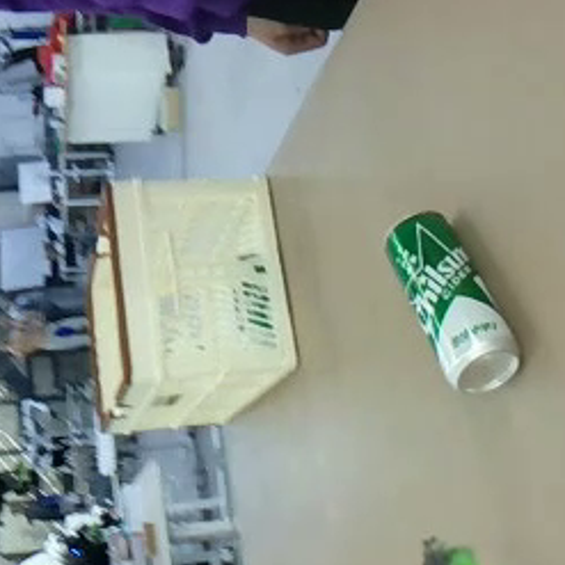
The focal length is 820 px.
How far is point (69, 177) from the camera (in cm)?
527.1
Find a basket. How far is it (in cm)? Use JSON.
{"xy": [186, 287], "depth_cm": 95.4}
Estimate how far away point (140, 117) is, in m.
4.75
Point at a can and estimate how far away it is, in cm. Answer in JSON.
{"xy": [476, 348], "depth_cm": 50.6}
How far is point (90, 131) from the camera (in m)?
4.78
